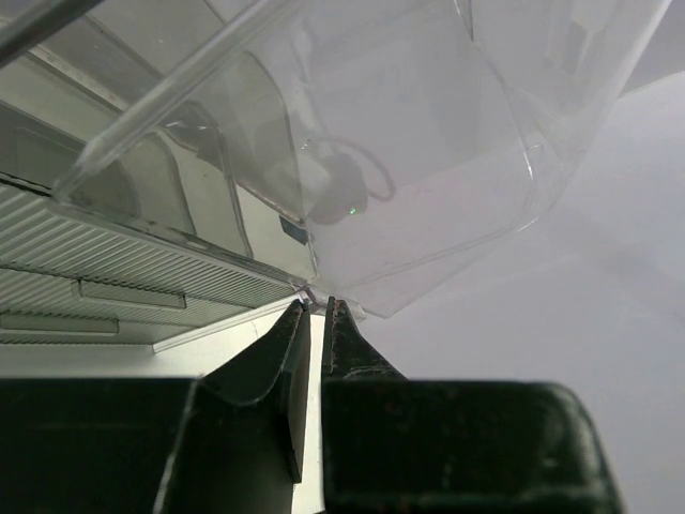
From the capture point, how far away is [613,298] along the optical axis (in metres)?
0.67

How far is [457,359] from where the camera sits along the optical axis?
2.431 feet

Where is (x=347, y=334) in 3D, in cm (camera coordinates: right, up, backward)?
(0.3, -1.9, -10.6)

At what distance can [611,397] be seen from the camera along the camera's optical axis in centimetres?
64.9

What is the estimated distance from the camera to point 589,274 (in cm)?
69.3

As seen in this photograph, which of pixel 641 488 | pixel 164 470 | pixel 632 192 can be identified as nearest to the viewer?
pixel 164 470

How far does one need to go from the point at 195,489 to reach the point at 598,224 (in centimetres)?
81.3

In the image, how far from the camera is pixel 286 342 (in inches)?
3.96

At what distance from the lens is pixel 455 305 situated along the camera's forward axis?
2.493 ft

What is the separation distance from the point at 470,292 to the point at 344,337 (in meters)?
0.70

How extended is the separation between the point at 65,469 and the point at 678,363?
0.82 metres

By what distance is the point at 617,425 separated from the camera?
63.9 centimetres

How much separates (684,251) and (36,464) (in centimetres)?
84.3

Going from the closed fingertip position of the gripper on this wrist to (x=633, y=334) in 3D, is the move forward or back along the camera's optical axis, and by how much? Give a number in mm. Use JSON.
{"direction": "forward", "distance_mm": 506}

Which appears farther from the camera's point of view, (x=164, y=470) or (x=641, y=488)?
(x=641, y=488)

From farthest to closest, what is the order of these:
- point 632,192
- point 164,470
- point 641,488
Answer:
point 632,192
point 641,488
point 164,470

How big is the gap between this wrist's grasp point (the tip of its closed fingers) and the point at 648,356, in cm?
70.8

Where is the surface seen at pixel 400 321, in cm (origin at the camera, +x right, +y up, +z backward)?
(12.4, -11.4, -78.9)

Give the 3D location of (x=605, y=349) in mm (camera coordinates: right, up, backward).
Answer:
(433, -141, -665)

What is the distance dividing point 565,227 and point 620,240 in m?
0.08

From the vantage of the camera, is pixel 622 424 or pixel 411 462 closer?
pixel 411 462

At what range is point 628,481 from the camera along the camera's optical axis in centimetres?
62.2

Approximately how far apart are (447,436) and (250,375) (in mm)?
55

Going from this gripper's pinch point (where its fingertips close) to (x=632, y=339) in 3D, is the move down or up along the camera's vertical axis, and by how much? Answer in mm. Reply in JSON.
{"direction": "down", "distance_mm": 107}

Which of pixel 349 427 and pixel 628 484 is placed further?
pixel 628 484

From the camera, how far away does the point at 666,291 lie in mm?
649

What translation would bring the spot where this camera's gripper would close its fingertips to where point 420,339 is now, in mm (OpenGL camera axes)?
(162, -128, -621)
